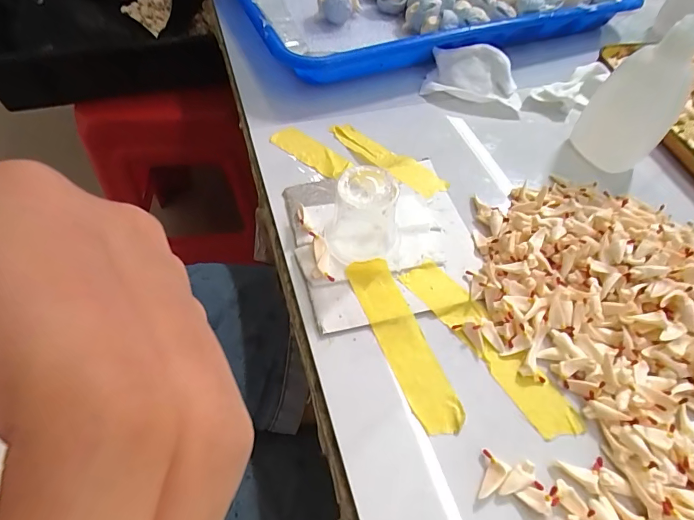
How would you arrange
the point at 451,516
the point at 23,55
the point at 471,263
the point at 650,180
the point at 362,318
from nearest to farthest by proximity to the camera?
1. the point at 451,516
2. the point at 362,318
3. the point at 471,263
4. the point at 650,180
5. the point at 23,55

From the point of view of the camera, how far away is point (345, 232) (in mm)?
199

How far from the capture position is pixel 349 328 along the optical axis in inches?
6.88

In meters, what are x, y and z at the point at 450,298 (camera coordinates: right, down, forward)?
(0.049, 0.018, 0.185)

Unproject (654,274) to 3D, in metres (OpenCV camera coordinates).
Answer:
(0.143, 0.007, 0.183)

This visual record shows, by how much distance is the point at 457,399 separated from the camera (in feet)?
0.524

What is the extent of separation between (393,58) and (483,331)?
205 millimetres

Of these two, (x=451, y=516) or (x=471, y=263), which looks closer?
(x=451, y=516)

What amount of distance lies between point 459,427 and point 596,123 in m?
0.206

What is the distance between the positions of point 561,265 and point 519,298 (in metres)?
0.032

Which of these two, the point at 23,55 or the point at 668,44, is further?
the point at 23,55

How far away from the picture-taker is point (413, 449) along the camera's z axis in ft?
0.490

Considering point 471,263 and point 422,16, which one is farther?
point 422,16

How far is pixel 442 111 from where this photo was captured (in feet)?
0.905

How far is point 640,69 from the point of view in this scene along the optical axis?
0.211 meters

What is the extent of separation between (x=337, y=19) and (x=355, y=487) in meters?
0.325

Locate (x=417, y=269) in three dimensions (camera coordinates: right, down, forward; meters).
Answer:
(0.034, 0.005, 0.192)

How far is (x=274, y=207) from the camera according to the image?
21.3 centimetres

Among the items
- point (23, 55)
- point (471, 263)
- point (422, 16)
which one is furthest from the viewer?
point (23, 55)

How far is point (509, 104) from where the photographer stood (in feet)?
0.919

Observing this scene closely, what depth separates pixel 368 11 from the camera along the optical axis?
33.5 centimetres

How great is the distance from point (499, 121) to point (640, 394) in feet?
0.637

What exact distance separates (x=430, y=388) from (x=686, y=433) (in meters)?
0.100
